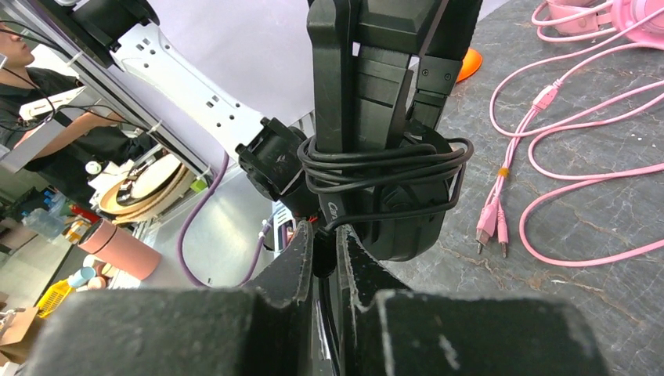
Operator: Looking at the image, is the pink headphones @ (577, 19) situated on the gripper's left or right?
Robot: right
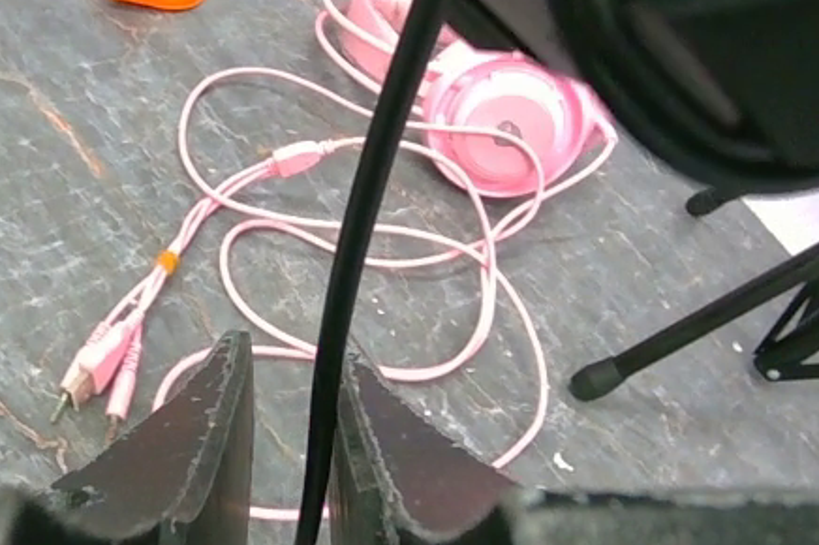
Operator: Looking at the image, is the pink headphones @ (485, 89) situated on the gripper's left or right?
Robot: right
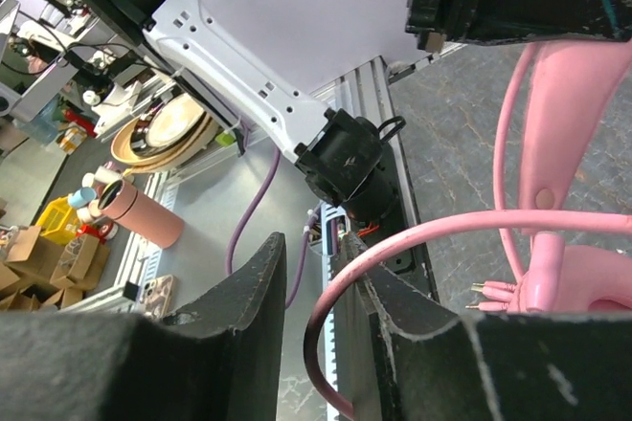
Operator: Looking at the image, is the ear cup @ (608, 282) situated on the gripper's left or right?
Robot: right
